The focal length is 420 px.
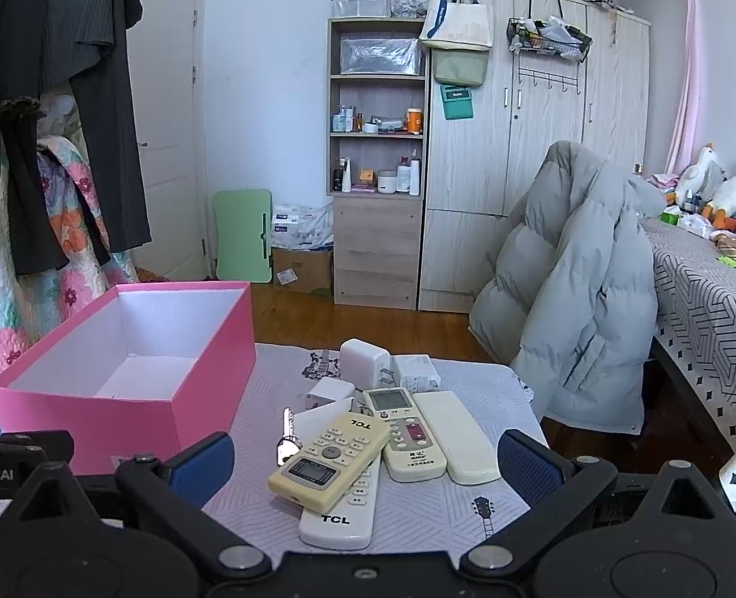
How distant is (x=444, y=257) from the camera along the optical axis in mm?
2139

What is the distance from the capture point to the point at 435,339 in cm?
199.9

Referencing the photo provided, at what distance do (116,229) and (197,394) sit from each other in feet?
3.053

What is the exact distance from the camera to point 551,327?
78.0 centimetres

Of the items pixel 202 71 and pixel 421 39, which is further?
pixel 202 71

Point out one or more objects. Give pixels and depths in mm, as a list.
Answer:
- desk (428, 514): 304 mm
- remotes (371, 451): 342 mm

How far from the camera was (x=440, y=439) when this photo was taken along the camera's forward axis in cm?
38.1

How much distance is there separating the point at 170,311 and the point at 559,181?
884 mm

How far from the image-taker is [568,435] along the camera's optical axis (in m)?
1.009

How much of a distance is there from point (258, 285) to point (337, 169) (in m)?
0.893

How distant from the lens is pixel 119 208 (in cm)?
98.1

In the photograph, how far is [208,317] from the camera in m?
0.531

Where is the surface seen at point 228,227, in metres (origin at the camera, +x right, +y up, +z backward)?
(-0.874, 0.463, -2.540)

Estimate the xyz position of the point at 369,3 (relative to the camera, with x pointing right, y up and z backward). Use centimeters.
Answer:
(1.3, 148.4, -173.2)

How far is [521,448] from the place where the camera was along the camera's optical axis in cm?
10.8

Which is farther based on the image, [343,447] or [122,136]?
[122,136]

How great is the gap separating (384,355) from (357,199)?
173.7 centimetres

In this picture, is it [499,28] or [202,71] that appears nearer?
[499,28]
